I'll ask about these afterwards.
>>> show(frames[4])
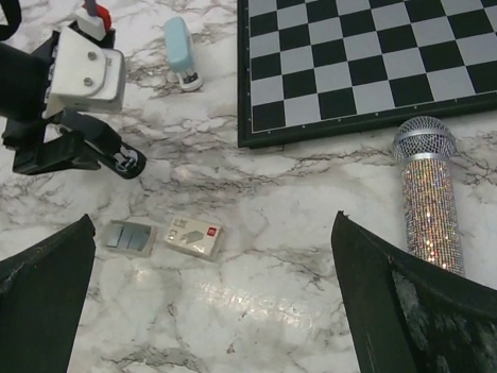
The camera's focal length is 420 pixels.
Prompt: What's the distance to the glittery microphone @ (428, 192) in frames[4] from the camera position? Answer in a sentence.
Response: The range from the camera to the glittery microphone @ (428, 192) in frames[4] is 13.5 in.

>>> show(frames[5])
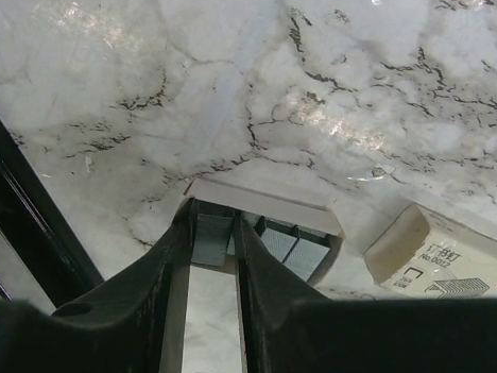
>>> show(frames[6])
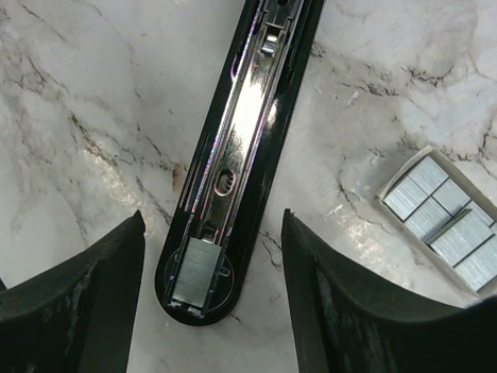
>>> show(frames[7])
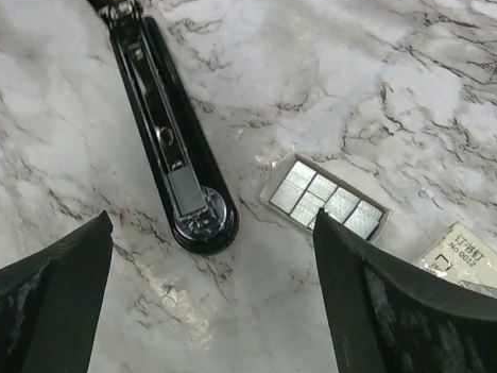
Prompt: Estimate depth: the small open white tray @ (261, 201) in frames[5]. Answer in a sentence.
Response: From where the picture was taken, the small open white tray @ (261, 201) in frames[5] is about 5.9 in away.

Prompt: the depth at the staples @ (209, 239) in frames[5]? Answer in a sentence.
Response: From the lens, the staples @ (209, 239) in frames[5] is about 5.9 in away.

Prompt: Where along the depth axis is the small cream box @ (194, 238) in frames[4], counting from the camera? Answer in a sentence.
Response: The small cream box @ (194, 238) in frames[4] is at a depth of 15.9 in.

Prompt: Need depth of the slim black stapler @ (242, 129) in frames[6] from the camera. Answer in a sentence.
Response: Relative to the camera, the slim black stapler @ (242, 129) in frames[6] sits at a depth of 6.1 in.

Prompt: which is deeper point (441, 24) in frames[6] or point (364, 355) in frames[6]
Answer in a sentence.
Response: Of point (441, 24) in frames[6] and point (364, 355) in frames[6], the more remote from the camera is point (441, 24) in frames[6].

